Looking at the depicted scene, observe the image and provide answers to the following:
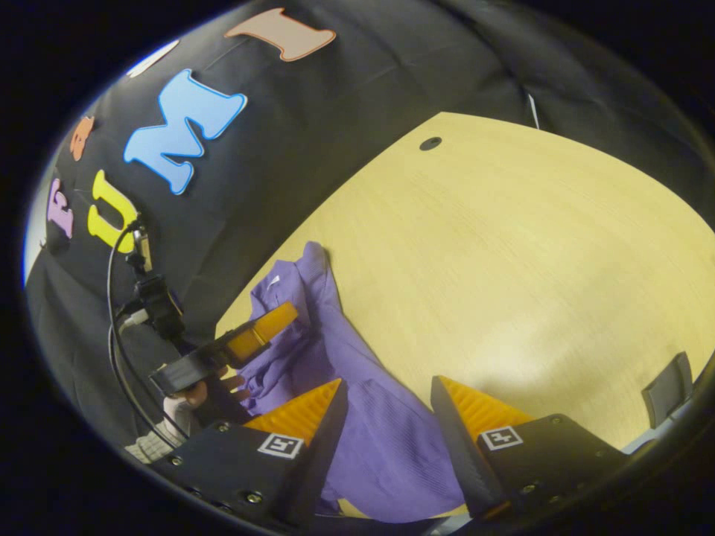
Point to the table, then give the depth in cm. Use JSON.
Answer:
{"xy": [515, 260], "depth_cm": 22.2}

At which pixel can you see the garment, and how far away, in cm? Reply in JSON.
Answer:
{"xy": [366, 423], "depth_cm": 20.8}

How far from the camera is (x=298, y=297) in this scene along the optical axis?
38.1 centimetres

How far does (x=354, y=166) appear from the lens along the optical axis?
0.61m

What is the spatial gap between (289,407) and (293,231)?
0.66 metres

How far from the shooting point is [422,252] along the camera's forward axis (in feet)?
1.06

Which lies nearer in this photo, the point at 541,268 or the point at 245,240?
the point at 541,268

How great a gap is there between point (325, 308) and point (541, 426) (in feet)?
1.12

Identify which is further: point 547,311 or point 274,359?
point 274,359

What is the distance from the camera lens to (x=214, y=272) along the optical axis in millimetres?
733

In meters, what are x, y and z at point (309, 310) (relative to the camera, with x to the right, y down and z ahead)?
(-0.081, 0.079, 0.388)

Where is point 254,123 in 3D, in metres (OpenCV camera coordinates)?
(-0.270, -0.407, 0.454)

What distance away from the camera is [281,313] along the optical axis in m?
0.26

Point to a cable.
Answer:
[110, 298]

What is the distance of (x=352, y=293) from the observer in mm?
379

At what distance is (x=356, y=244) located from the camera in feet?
1.46

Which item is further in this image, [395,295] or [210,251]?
[210,251]

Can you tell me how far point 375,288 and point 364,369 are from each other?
0.452 feet

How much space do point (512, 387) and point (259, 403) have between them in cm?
45.8

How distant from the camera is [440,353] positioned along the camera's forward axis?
23.1 cm
